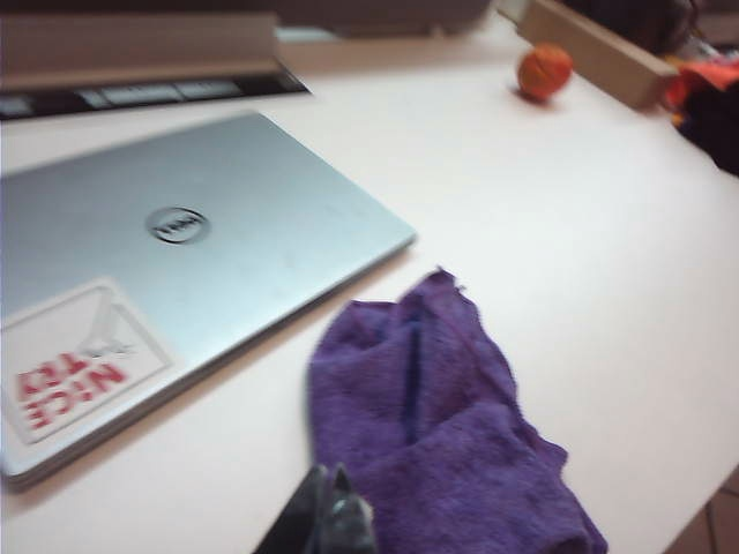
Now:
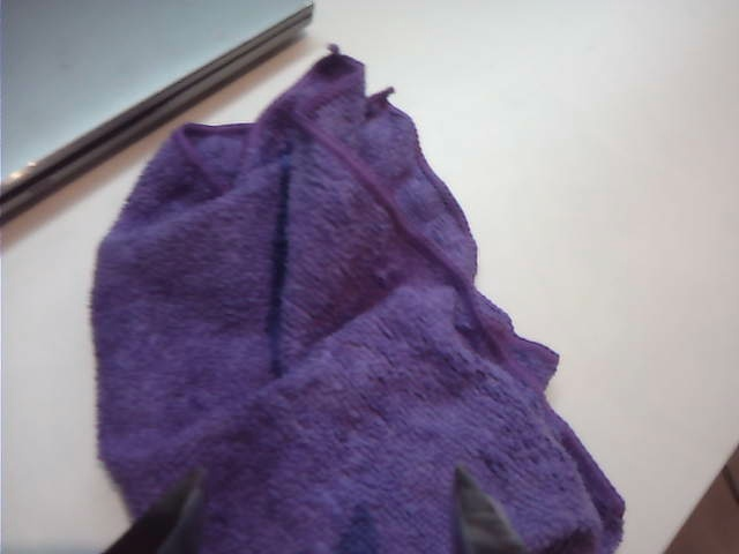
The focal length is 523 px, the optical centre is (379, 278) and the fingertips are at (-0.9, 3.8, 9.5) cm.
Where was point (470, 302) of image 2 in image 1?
[516, 414]
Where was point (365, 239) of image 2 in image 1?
[462, 372]
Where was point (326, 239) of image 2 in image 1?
[442, 369]
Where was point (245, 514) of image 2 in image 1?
[404, 509]
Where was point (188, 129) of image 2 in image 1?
[353, 303]
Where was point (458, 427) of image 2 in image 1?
[512, 480]
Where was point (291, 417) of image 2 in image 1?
[426, 462]
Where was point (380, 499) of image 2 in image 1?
[473, 511]
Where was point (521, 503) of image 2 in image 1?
[548, 520]
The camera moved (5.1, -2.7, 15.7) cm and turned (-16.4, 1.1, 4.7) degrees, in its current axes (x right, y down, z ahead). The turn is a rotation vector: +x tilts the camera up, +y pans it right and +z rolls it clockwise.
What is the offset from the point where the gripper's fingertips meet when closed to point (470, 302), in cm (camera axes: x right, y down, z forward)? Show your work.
In image 1: (516, 414)
Lens distortion: small
Without the rotation = (516, 414) rotated by (16.4, -1.1, -4.7) degrees = (506, 250)
Shift in y = 250 − 302 = -52 px
Pixels from centre = 250 − 278 = -28 px
Depth = (focal length × move down − pixels from centre × move ahead) / shift = (523 × (-2.7) − (-28) × 15.7) / (-52) = (-1412.1 − (-439.6)) / (-52) = -972.5 / (-52) = 18.7 cm
Right of the camera = (x − centre x) × depth / focal length = (470 − 379) × 18.7 / 523 = 3.3 cm
Down from the camera = (y − centre y) × depth / focal length = (302 − 278) × 18.7 / 523 = 0.9 cm
Offset = (right, down, depth) − fingertips = (3.3, 0.9, 18.7) − (-0.9, 3.8, 9.5) = (4.2, -2.9, 9.2) cm
Between the fingers? no
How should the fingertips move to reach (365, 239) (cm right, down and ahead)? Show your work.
In image 1: (462, 372)
Lens distortion: small
Without the rotation = (462, 372) rotated by (16.4, -1.1, -4.7) degrees = (452, 215)
Shift in x = 452 − 365 = 87 px
Pixels from centre = 452 − 379 = 73 px
Depth = (focal length × move right − pixels from centre × move ahead) / shift = (523 × 5.1 − 73 × 15.7) / 87 = (2667.3 − 1146.1) / 87 = 1521.2 / 87 = 17.5 cm
Right of the camera = (x − centre x) × depth / focal length = (365 − 379) × 17.5 / 523 = -0.5 cm
Down from the camera = (y − centre y) × depth / focal length = (239 − 278) × 17.5 / 523 = -1.3 cm
Offset = (right, down, depth) − fingertips = (-0.5, -1.3, 17.5) − (-0.9, 3.8, 9.5) = (0.4, -5.1, 8.0) cm
Between the fingers? no
